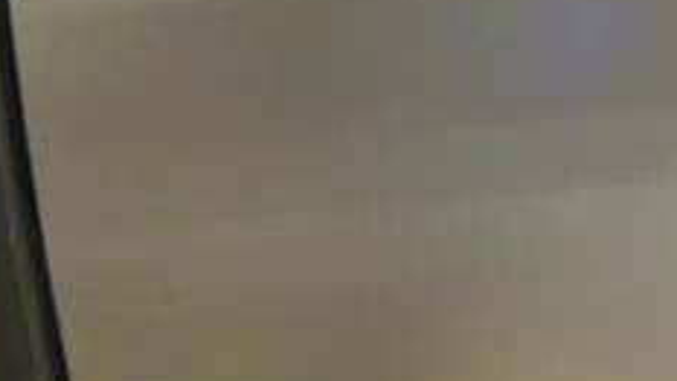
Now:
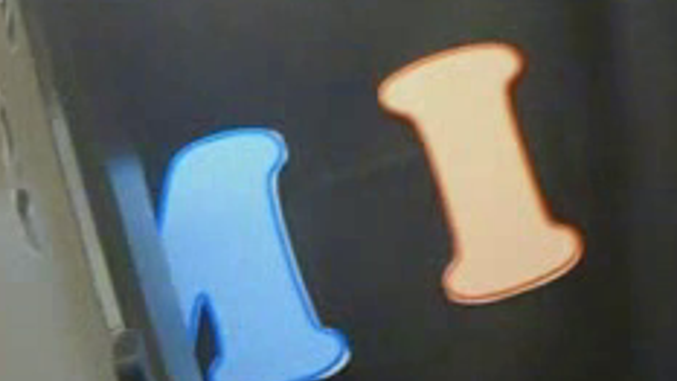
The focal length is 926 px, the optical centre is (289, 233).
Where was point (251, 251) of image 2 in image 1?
out of view
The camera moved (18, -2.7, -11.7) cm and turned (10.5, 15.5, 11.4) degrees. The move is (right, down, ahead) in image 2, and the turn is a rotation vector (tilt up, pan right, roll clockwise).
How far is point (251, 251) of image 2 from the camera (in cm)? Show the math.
Match in image 1: out of view, so can't triangulate
Depth ≈ 98.3 cm
